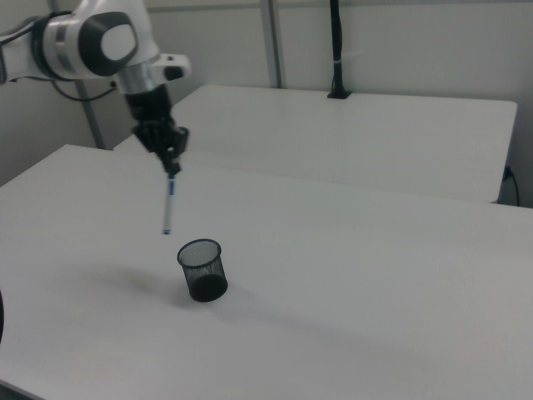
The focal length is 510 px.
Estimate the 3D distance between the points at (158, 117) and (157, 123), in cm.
1.6
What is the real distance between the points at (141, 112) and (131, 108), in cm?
2.3
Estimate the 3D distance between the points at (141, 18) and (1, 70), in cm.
22.8
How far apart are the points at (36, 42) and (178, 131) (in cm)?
26.6
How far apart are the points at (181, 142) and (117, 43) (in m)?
0.221
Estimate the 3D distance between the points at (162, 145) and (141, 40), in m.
0.195
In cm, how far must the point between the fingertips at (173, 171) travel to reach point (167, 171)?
1.1
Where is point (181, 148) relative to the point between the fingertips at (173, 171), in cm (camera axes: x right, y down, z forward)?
2.4, -4.0, -4.4
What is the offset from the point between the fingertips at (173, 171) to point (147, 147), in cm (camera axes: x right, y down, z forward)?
-4.7, -4.6, -1.9
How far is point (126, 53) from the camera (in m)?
0.779
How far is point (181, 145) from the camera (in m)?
0.935
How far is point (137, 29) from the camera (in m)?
0.816
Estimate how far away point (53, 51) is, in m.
0.752
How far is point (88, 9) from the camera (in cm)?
75.1
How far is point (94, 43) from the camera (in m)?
0.734
